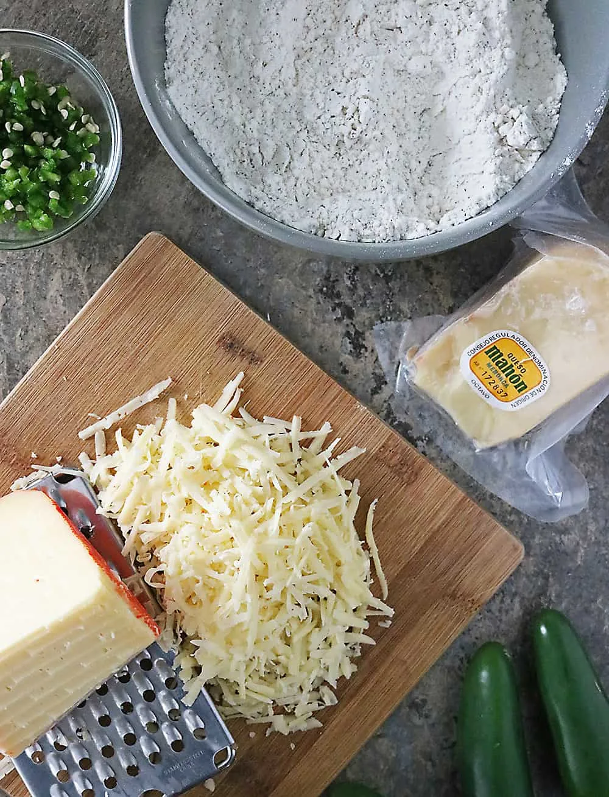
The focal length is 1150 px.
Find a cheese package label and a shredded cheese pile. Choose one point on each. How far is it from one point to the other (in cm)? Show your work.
Cheese package label: at (505, 370), depth ≈ 50.9 cm
Shredded cheese pile: at (247, 552), depth ≈ 46.9 cm
Difference across the image ≈ 13.6 cm
Depth difference = 50.9 − 46.9 = 4.0 cm
Distance = √(difference across the image² + depth difference²) = √(13.6² + 4.0²) = 14.2 cm
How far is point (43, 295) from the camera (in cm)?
52.6
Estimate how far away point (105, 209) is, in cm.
52.8
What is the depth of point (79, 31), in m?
0.53
